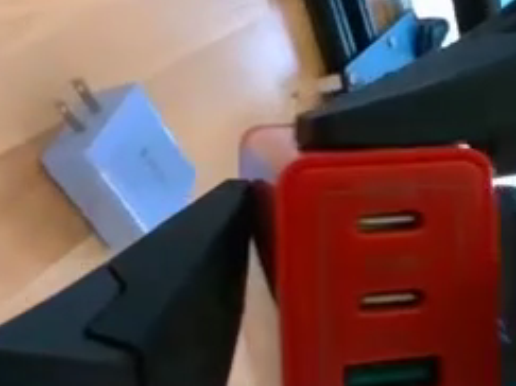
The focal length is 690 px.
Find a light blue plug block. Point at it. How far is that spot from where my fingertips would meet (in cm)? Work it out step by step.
Where the fingertips would meet: pixel (367, 212), depth ≈ 11.0 cm
Light blue plug block: pixel (115, 162), depth ≈ 26.9 cm
Ahead = object depth − fingertip depth = 26.9 − 11.0 = 15.9 cm
Right of the fingertips ≈ -8.4 cm
Down from the fingertips ≈ 0.8 cm
Total distance = √(ahead² + right² + down²) = √(15.9² + (-8.4)² + 0.8²) = 18.0 cm
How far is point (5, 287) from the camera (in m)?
0.245
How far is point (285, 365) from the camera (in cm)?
8.0
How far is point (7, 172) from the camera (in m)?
0.254
